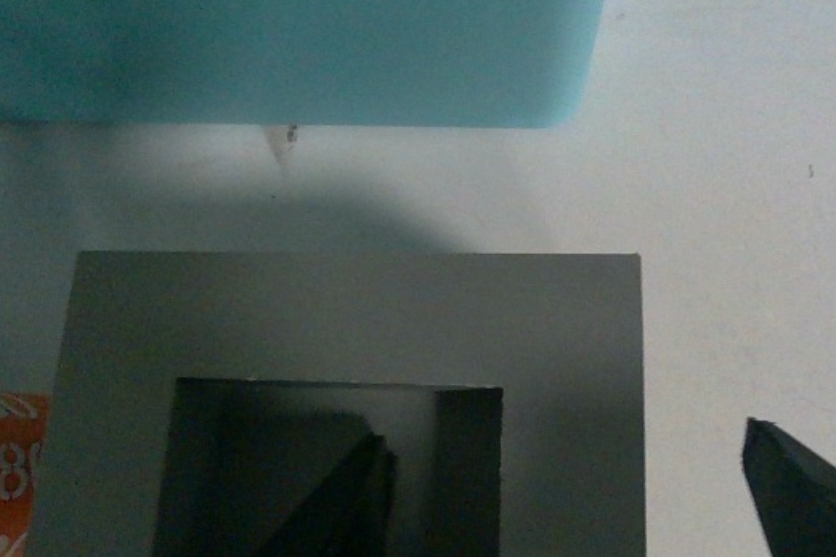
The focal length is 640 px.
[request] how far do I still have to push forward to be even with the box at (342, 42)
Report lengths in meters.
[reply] 0.075
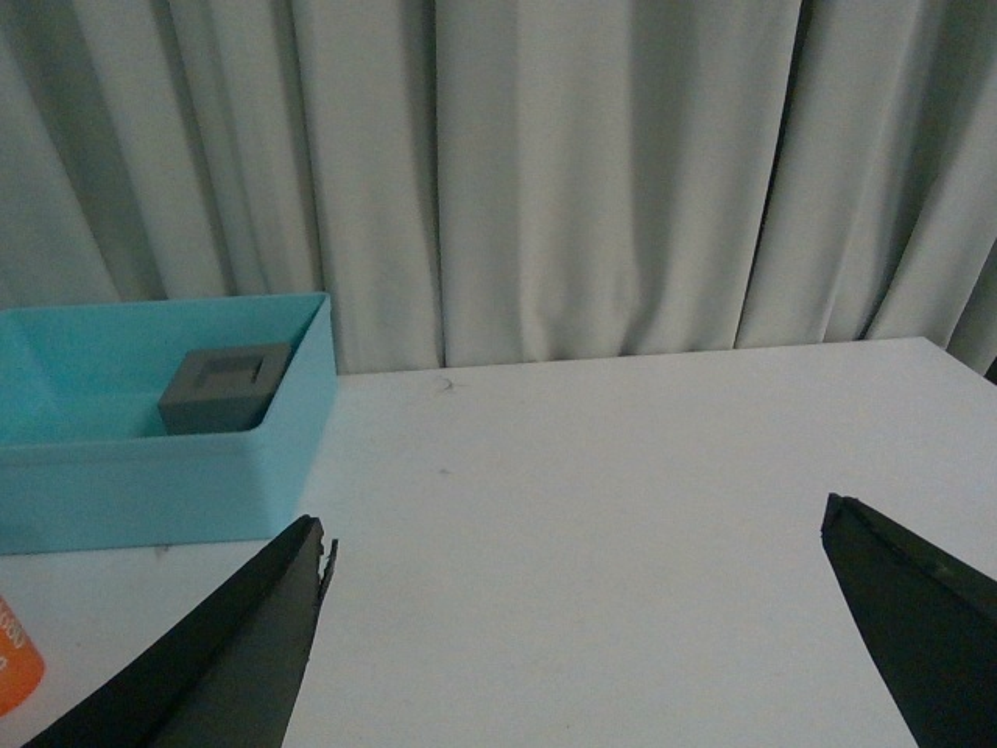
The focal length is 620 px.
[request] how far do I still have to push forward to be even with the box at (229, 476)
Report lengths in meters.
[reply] 0.256
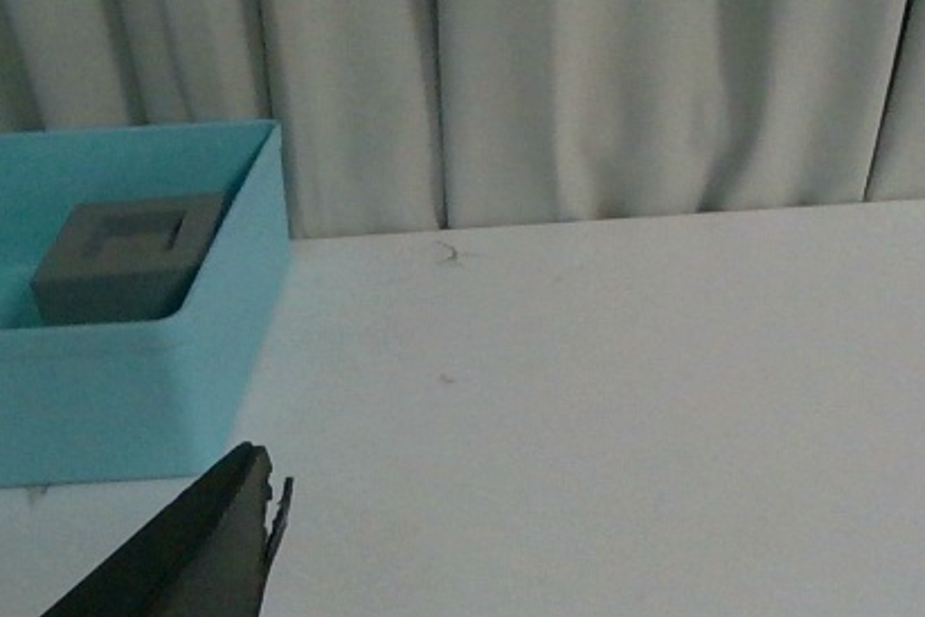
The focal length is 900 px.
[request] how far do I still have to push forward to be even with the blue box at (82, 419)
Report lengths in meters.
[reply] 0.257
